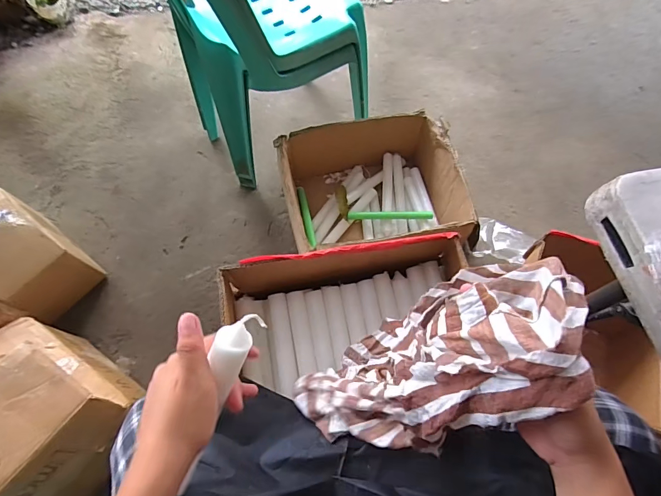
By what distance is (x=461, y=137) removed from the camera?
135.9cm

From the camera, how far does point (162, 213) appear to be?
1.195 metres

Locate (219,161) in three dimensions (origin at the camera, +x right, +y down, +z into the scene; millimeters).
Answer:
(-352, -279, 1286)

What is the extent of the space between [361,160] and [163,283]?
26.44 inches

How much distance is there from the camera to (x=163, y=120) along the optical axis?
4.473ft

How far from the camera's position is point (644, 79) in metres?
1.398

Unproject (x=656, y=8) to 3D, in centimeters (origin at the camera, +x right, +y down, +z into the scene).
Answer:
(142.9, -104.7, 158.3)

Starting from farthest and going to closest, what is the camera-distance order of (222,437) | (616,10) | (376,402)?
(616,10) > (222,437) > (376,402)

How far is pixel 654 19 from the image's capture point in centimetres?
155.0

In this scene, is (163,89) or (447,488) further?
(163,89)

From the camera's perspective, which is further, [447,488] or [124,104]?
[124,104]

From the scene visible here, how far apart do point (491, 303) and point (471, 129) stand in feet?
3.915

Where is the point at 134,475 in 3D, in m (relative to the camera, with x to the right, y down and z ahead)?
(-0.140, 0.164, 0.292)

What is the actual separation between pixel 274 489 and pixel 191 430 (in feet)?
0.683

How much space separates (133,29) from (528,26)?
1.564 m

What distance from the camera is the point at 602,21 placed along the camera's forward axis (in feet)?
5.158

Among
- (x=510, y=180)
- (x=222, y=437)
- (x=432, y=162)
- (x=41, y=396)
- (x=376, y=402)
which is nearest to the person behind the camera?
(x=376, y=402)

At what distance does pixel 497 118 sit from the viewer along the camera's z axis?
1.354 m

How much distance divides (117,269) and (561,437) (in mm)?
1122

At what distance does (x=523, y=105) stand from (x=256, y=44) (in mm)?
1031

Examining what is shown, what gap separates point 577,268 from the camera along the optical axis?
2.343 ft

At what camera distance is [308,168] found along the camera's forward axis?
3.892 feet

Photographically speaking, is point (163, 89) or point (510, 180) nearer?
point (510, 180)
